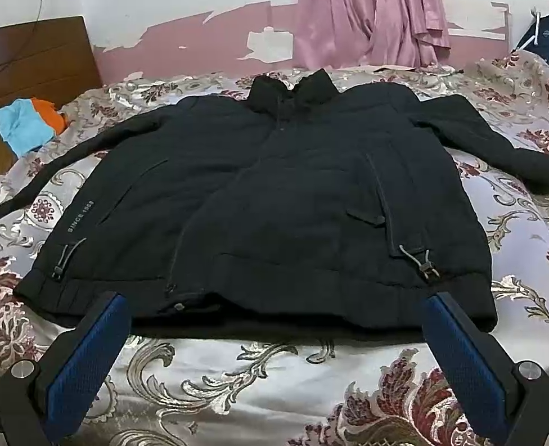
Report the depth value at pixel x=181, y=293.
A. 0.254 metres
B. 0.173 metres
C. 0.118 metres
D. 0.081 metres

A

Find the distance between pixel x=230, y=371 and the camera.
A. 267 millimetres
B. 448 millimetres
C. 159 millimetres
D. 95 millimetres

A

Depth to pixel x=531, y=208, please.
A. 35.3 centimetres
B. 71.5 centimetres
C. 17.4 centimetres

A

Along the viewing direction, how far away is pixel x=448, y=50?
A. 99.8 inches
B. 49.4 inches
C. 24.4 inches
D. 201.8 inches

B

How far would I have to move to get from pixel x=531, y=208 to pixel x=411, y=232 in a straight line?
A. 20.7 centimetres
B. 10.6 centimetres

A

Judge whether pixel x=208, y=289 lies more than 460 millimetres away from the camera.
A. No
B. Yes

A

